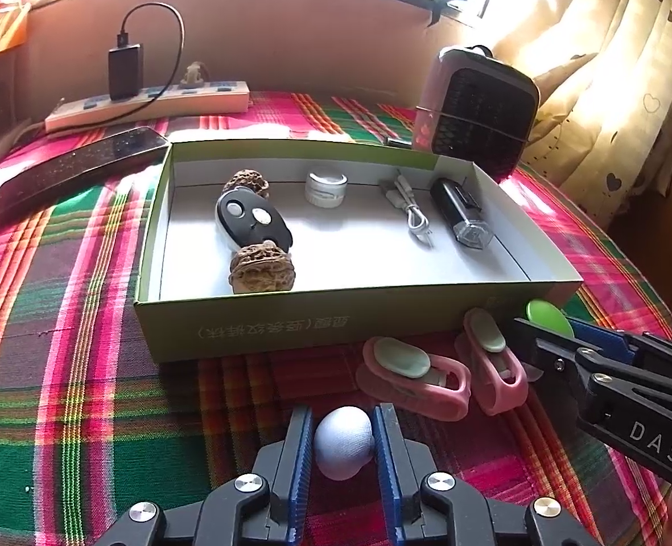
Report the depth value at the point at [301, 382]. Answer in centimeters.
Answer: Around 13.5cm.
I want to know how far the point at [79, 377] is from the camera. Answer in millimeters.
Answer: Its depth is about 113mm.
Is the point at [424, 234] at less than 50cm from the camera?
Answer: Yes
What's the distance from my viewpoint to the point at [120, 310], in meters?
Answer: 0.141m.
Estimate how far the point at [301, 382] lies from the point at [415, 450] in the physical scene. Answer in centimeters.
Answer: roughly 6.1cm
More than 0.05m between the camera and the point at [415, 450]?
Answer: Yes
